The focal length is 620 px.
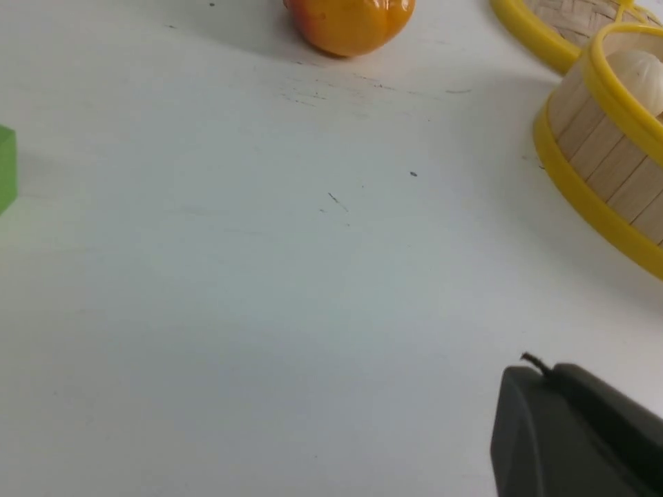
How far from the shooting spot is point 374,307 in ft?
0.880

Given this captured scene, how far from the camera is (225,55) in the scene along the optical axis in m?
0.366

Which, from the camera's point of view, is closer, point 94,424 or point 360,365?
point 94,424

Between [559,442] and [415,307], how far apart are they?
0.604 feet

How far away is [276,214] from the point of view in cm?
28.8

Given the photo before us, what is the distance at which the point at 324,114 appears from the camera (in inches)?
14.11

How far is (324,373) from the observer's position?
0.235m

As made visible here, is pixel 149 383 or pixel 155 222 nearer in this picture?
pixel 149 383

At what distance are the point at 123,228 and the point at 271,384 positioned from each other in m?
0.089

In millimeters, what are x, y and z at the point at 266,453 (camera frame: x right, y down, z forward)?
(-22, 68, 205)

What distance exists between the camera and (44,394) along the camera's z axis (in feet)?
0.630

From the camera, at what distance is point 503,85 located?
18.31 inches

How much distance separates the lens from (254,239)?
27.1cm

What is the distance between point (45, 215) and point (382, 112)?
213mm

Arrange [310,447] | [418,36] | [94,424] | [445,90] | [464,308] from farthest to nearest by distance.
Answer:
1. [418,36]
2. [445,90]
3. [464,308]
4. [310,447]
5. [94,424]

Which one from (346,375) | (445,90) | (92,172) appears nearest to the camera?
(346,375)

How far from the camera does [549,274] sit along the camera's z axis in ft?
1.073

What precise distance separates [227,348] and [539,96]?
1.128 feet

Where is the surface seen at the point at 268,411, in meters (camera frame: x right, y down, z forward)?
(-0.022, 0.057, 0.216)

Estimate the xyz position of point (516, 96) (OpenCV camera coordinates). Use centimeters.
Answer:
(13.2, -11.0, 45.9)

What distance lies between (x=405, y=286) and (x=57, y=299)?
0.146m
